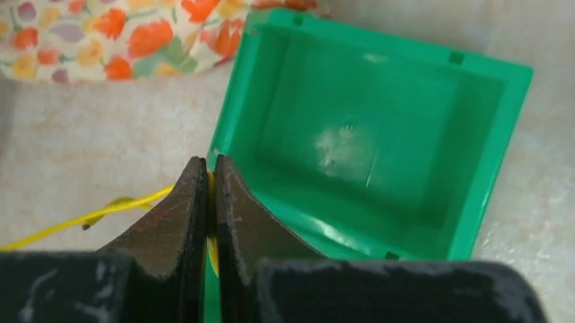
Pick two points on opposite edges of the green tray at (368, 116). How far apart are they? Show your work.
True span: about 17.4 cm
Opposite edges: (222, 110), (494, 178)
Span in pixels = sqrt((494 - 222)^2 + (178 - 110)^2) = 280 px
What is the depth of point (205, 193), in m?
0.11
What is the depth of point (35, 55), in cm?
45.1
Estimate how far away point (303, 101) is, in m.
0.35
